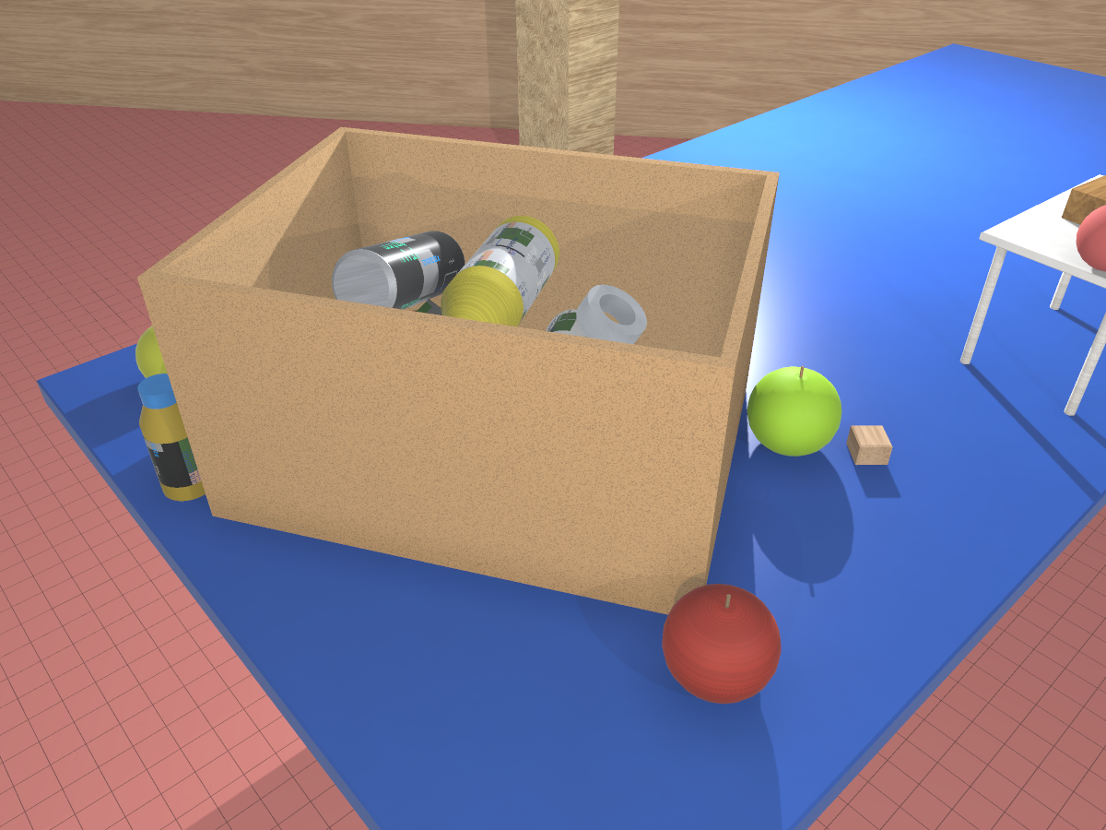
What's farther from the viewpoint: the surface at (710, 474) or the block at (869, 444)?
the block at (869, 444)
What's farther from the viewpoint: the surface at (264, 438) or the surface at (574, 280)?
the surface at (574, 280)
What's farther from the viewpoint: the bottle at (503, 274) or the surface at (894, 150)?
the surface at (894, 150)
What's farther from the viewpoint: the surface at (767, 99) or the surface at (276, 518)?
the surface at (767, 99)
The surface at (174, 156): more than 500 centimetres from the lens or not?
no
